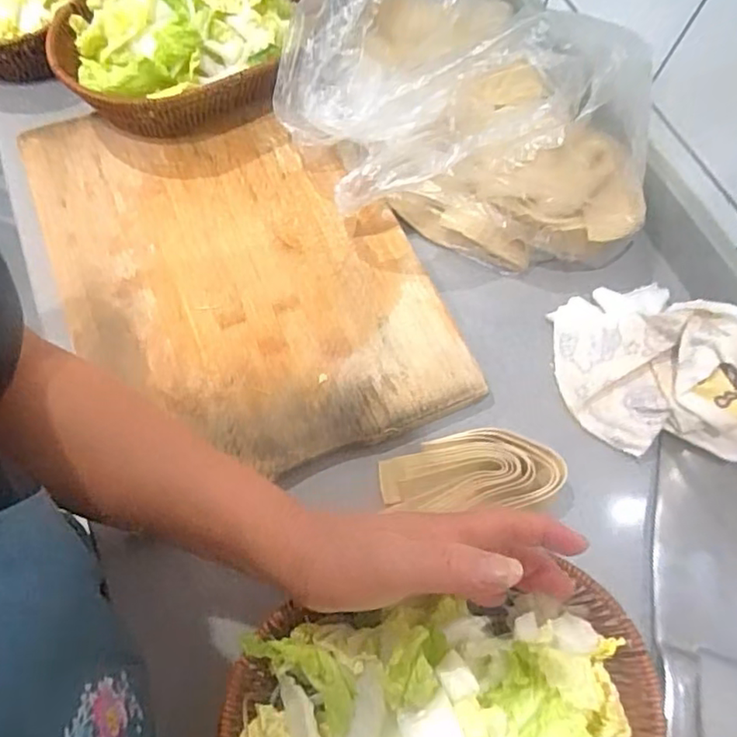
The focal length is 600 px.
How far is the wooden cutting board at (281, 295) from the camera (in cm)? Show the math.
Endpoints: (157, 141), (279, 479)
Physical span ≈ 29.2 cm
Span in the image = √((279 - 157)² + (479 - 141)²) = 359 px
Distance from the camera = focal length × physical span / span in the image = 600 × 29.2 / 359 = 48.8 cm
